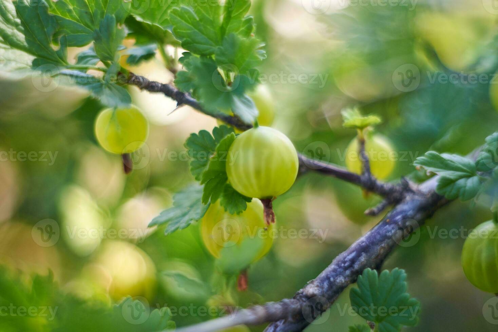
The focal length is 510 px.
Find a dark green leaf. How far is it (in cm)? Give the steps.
Location: (216, 171)
Endpoints: (206, 203), (231, 132)
Size in pixels = √((231 − 206)² + (203 − 132)²) = 75 px
Actual size ≈ 1.6 cm
Depth = focal length × actual size ÷ size in pixels = 510 × 1.6 ÷ 75 = 10.9 cm
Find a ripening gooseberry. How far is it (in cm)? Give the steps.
Location: (235, 228)
Endpoints: (200, 228), (273, 227)
Size in pixels = √((273 − 200)² + (228 − 227)²) = 73 px
Actual size ≈ 1.7 cm
Depth = focal length × actual size ÷ size in pixels = 510 × 1.7 ÷ 73 = 11.9 cm
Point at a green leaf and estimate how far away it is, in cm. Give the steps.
Location: (100, 89)
Endpoints: (61, 71), (130, 103)
Size in pixels = √((130 − 61)² + (103 − 71)²) = 76 px
Actual size ≈ 1.6 cm
Depth = focal length × actual size ÷ size in pixels = 510 × 1.6 ÷ 76 = 10.7 cm
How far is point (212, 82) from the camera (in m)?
0.104
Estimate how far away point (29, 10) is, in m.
0.108
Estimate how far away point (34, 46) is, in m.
0.111
